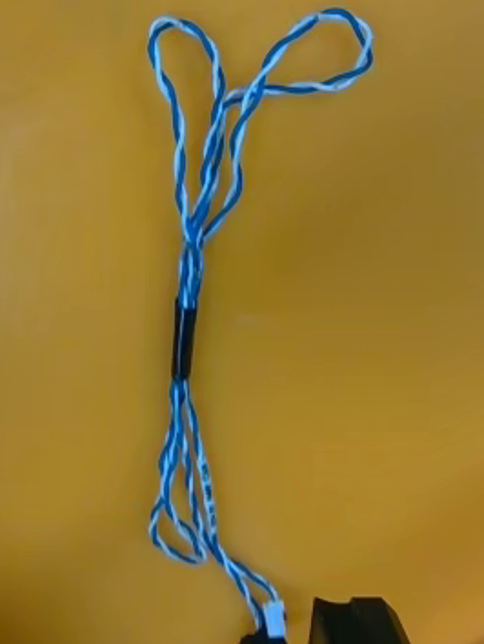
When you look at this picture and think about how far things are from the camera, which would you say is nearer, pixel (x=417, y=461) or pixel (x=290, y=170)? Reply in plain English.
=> Pixel (x=290, y=170) is closer.
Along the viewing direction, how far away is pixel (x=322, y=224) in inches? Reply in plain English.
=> Around 6.7in.
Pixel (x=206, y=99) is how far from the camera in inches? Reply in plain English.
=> It's 6.2in away.
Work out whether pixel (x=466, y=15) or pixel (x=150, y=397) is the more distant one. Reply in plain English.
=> Pixel (x=150, y=397), by depth.
